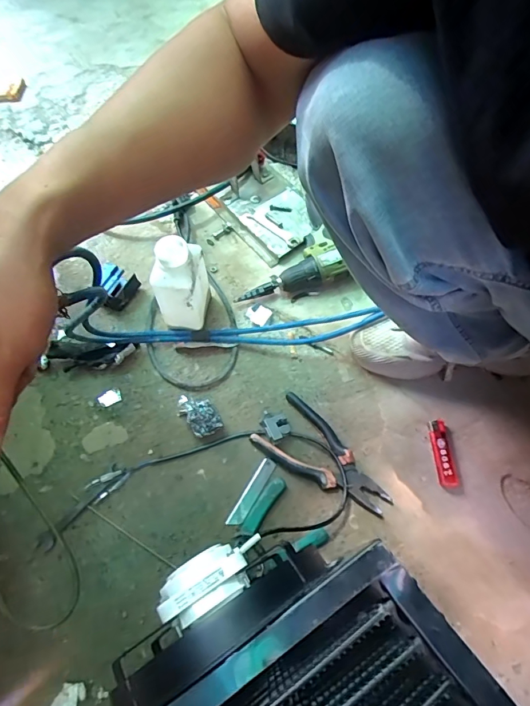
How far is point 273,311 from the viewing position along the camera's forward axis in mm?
677

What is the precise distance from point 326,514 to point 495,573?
0.667 ft

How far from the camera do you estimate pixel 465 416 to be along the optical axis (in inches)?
23.31

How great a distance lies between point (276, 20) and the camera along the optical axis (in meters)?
0.26

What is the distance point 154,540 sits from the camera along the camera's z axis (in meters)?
0.53

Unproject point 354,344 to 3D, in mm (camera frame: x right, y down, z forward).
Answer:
(129, -13, 613)

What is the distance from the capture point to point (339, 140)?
251 millimetres

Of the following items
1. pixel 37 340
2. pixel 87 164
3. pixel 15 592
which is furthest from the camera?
pixel 15 592

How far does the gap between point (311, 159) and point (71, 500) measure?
0.49 meters

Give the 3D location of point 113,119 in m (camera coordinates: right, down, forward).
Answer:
(-0.103, -0.158, 0.289)

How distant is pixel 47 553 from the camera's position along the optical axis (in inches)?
20.22

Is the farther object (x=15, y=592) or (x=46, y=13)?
(x=46, y=13)

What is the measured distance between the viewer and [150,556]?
1.701 ft

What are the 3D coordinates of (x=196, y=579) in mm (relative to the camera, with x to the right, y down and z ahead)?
(-60, 197, 370)

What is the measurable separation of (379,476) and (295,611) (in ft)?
0.95

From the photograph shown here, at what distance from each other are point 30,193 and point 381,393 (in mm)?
502

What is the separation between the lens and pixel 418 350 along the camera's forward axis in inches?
22.85

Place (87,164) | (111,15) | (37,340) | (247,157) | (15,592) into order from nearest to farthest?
1. (37,340)
2. (87,164)
3. (247,157)
4. (15,592)
5. (111,15)

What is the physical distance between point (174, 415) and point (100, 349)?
0.15 m

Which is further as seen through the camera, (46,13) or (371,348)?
(46,13)

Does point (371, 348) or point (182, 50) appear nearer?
point (182, 50)

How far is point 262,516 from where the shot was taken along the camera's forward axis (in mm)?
535

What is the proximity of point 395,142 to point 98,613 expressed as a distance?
1.806 feet
